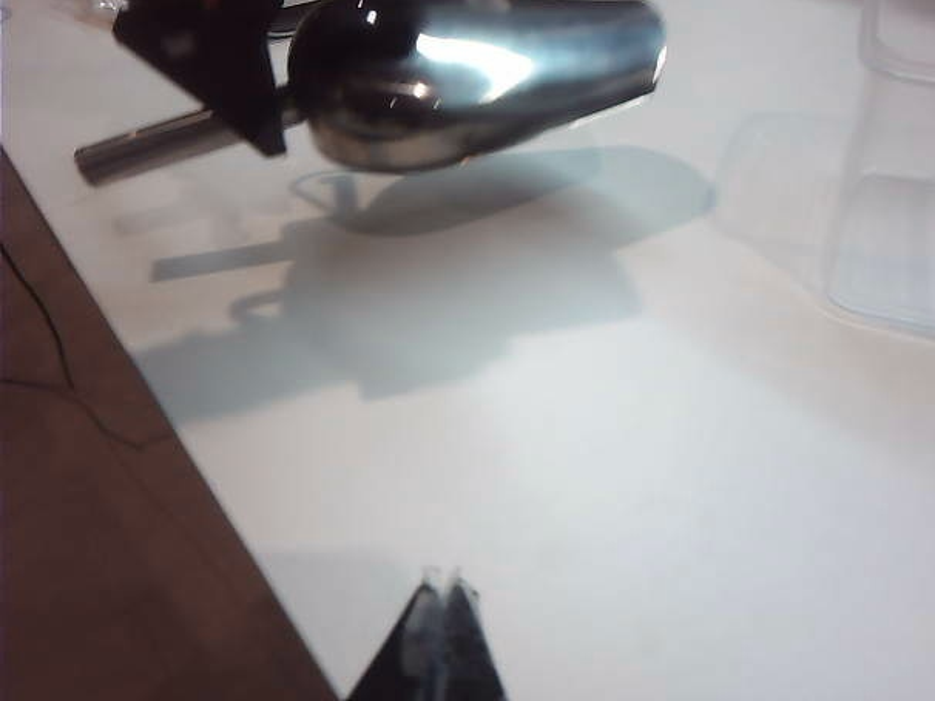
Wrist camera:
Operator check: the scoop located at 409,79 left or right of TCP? Easy: left.
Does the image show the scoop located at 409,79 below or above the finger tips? The scoop located at 409,79 appears above the finger tips in the image.
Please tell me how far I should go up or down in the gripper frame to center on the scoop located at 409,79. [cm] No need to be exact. Target offset 2 cm up.
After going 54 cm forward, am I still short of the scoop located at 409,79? no
